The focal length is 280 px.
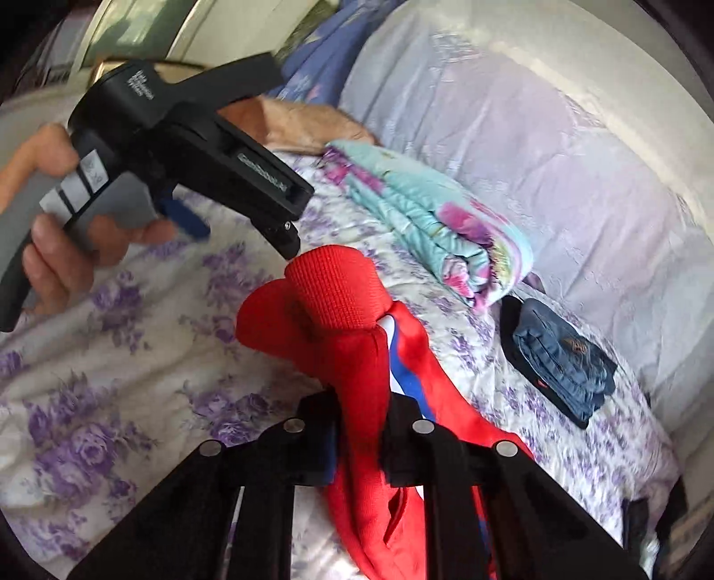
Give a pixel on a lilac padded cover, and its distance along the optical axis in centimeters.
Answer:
(558, 156), 51.9 centimeters

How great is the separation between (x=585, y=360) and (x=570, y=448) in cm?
14.7

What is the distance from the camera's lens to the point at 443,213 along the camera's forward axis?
399 mm

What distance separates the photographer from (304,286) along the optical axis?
0.337 feet

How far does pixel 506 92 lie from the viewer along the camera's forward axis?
52.6 centimetres

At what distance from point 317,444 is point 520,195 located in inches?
31.47

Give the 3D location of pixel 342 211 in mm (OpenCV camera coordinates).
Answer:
(-24, -140, 398)

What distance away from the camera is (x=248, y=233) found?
24.4 cm

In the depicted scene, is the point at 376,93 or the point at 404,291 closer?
the point at 404,291

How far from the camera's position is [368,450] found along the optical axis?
83mm

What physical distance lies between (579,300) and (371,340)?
77.7cm

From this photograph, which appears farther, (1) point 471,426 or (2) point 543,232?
(2) point 543,232

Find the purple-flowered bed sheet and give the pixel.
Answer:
(89, 424)

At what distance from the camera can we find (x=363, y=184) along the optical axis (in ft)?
1.539

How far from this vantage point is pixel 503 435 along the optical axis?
21.2 centimetres

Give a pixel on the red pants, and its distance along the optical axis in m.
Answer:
(339, 304), 0.102 m

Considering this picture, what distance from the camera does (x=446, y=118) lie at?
2.181 ft

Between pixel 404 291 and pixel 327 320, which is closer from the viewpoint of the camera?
pixel 327 320

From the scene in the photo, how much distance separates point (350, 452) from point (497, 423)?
23.8 centimetres

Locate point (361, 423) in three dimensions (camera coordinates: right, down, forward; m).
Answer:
(0.001, 0.040, 0.085)
